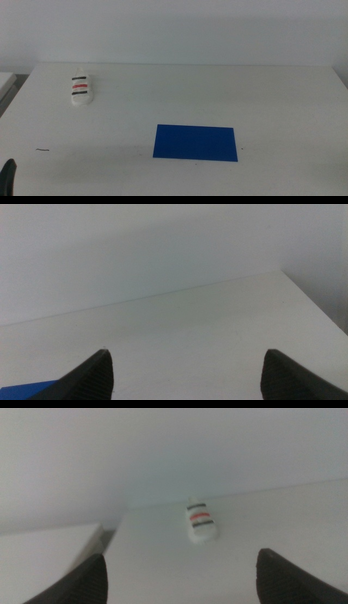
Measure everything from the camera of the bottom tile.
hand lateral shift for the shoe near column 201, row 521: Right: 4.9 cm
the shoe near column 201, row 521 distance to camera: 47.2 cm
